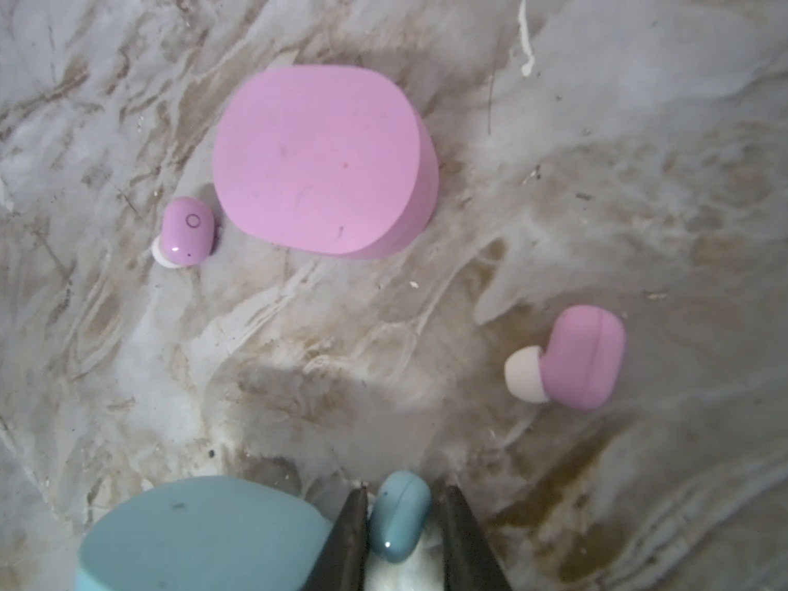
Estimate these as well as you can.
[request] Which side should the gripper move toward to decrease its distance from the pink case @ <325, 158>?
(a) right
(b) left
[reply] (b)
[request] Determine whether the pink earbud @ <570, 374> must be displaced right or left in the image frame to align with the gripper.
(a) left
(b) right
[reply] (a)
